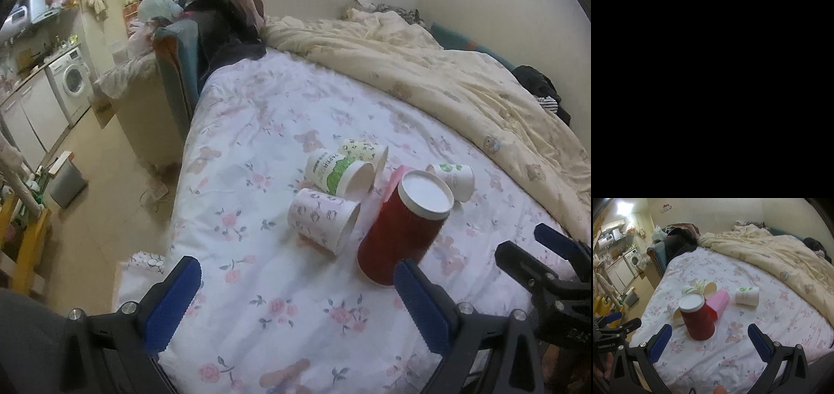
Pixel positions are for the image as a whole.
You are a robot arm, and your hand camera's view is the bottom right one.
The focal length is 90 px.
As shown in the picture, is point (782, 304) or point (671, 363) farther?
point (782, 304)

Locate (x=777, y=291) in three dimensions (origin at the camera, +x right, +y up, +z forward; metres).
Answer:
(0.286, 0.027, 0.314)

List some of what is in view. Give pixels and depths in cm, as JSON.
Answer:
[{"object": "bed", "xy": [779, 326], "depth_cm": 22.3}]

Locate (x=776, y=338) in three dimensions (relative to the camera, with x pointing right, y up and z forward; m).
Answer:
(0.192, -0.114, 0.198)

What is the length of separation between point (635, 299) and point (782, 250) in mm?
1985

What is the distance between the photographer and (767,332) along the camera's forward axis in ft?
0.735

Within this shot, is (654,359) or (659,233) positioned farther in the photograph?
(659,233)

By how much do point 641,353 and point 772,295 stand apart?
0.411 metres

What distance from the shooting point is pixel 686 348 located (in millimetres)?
235

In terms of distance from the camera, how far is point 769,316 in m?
0.262

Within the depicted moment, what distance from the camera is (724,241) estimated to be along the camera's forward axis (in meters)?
0.657

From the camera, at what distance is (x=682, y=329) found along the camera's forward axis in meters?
0.283

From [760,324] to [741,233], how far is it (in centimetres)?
122.0

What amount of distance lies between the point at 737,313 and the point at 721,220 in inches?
64.02

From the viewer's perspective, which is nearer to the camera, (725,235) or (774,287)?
(774,287)

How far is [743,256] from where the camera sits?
19.97 inches

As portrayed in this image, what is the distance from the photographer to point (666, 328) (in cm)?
9.7

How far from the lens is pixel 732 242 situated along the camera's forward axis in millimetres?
615
